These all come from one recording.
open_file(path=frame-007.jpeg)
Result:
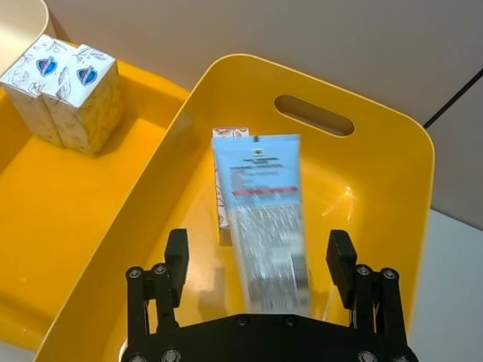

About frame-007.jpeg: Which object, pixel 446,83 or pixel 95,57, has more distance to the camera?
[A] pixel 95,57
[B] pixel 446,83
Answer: A
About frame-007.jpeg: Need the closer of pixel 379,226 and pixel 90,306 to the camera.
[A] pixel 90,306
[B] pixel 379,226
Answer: A
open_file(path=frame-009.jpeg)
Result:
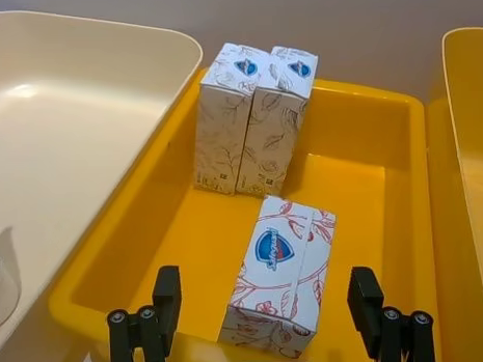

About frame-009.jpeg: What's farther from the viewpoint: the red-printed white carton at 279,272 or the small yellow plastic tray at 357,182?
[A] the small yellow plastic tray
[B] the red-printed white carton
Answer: A
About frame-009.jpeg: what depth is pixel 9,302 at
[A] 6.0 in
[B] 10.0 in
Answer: B
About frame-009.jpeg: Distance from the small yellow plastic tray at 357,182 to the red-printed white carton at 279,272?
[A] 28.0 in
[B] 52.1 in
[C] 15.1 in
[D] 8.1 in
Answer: D
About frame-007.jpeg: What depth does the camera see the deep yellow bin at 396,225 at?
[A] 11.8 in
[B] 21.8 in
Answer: A
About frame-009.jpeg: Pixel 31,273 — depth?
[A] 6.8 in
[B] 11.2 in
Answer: B
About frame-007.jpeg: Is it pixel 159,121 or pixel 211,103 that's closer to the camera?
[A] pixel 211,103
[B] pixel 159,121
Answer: A
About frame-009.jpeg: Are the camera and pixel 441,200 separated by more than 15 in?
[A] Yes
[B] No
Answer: B
